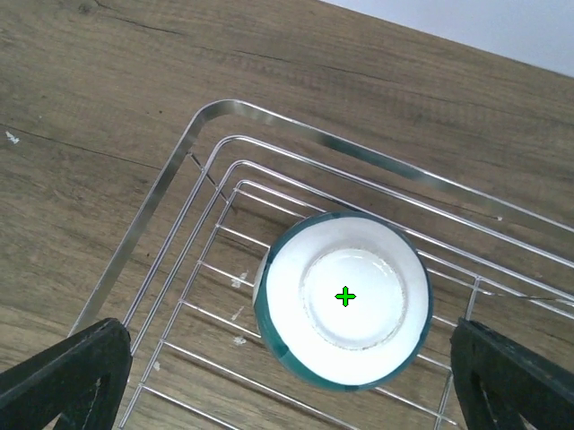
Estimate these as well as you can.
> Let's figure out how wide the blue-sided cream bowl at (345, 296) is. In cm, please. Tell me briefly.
To grasp the blue-sided cream bowl at (345, 296), the gripper must open about 10.0 centimetres.
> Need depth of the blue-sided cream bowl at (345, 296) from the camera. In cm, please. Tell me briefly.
The blue-sided cream bowl at (345, 296) lies at roughly 18.7 centimetres from the camera.
